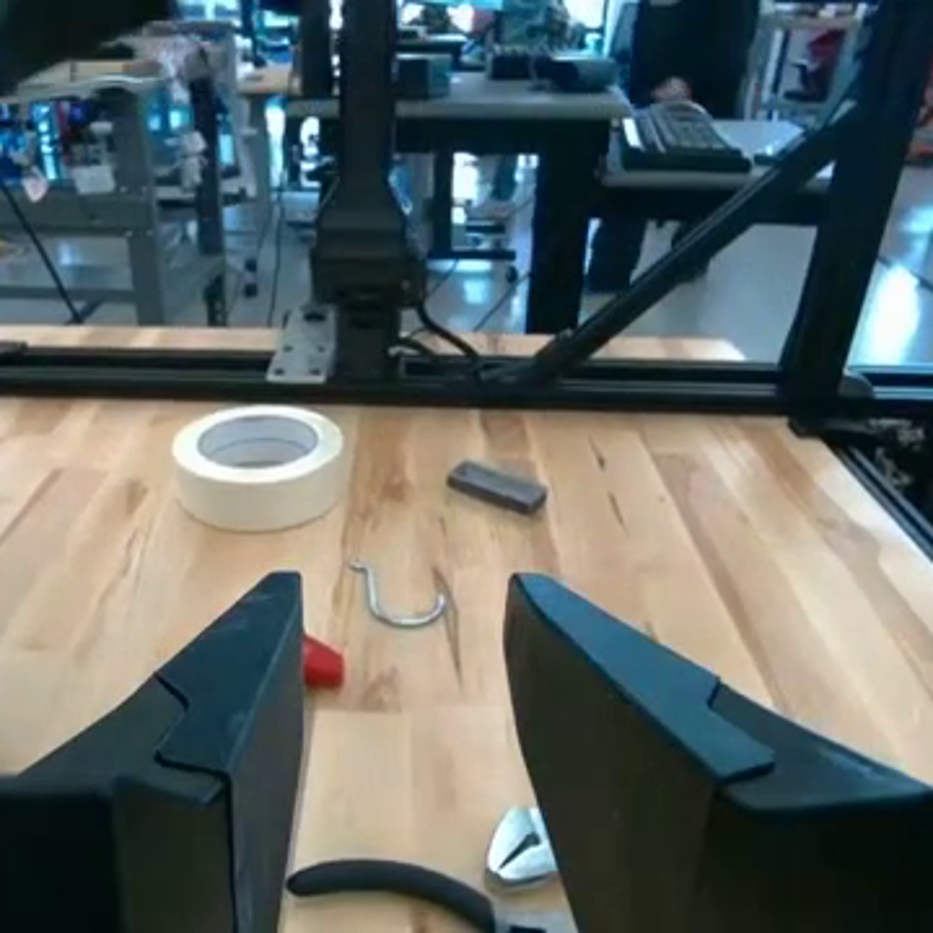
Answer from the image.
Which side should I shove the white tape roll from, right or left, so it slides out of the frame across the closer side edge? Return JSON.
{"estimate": "right"}
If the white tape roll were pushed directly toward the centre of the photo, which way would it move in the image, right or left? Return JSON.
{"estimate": "right"}
